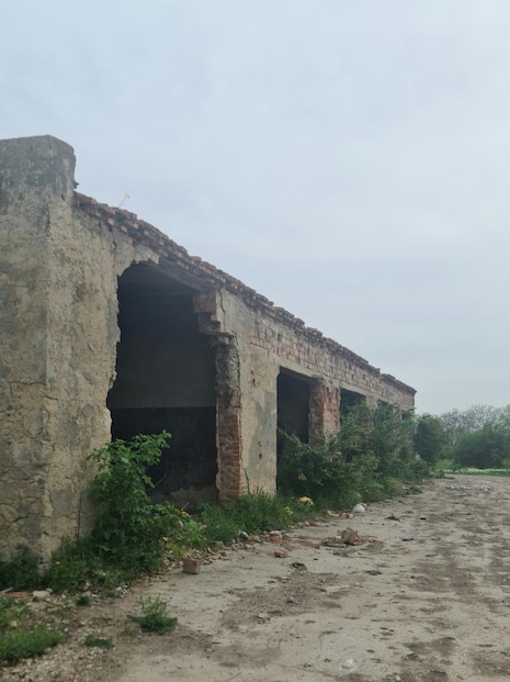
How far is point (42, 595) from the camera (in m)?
4.766
